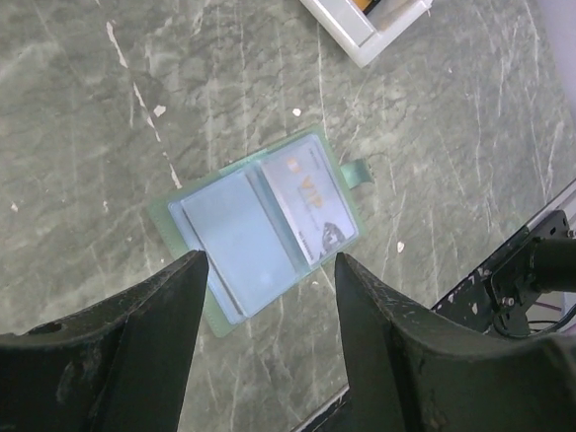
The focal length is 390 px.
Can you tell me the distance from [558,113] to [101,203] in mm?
622

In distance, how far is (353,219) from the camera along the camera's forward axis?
33.0 centimetres

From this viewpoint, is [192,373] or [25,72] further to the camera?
[192,373]

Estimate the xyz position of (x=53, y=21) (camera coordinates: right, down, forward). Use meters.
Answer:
(-0.143, -0.119, 0.233)

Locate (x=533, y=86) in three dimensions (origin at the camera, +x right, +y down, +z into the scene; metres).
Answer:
(0.338, -0.179, 0.529)

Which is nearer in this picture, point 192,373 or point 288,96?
point 192,373

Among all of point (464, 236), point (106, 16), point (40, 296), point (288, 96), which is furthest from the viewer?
point (464, 236)

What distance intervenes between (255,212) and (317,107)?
0.376 ft

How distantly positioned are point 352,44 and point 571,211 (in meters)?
0.448

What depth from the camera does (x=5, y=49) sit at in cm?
21.9

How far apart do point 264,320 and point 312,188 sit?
0.355 feet

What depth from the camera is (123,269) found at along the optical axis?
0.242m

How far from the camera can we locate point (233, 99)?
291 millimetres

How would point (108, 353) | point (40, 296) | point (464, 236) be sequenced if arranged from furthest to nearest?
point (464, 236) > point (40, 296) > point (108, 353)

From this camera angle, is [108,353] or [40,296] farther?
[40,296]

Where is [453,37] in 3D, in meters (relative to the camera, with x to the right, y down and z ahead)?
(0.192, -0.206, 0.444)

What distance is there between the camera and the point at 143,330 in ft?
0.292

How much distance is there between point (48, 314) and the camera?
0.219 m

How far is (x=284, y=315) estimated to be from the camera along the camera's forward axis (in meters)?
0.299

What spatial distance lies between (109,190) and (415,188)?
0.280 meters

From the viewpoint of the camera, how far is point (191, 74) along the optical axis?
10.85 inches

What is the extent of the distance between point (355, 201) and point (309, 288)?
3.49 inches

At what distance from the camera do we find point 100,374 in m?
0.070
